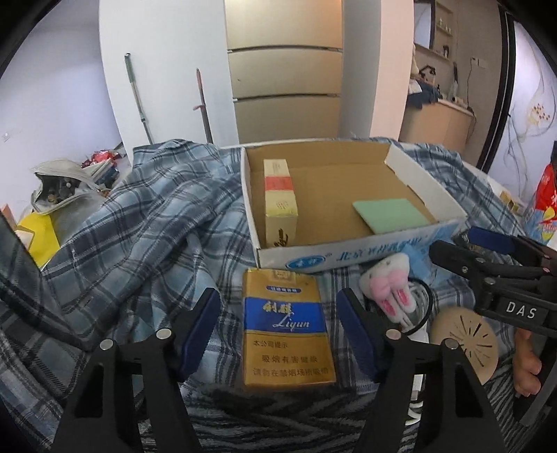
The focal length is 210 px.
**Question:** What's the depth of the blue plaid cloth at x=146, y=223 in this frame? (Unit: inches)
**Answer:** approximately 7.9 inches

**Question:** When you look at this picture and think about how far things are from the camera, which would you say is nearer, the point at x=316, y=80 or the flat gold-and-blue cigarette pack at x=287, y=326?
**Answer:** the flat gold-and-blue cigarette pack at x=287, y=326

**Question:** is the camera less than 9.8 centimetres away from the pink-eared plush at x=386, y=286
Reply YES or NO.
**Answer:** NO

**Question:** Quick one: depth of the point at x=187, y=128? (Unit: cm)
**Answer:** approximately 128.8 centimetres

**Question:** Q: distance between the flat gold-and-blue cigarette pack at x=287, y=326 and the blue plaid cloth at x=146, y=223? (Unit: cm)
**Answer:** approximately 18.1 centimetres

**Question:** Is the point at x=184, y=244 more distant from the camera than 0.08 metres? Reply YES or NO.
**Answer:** YES

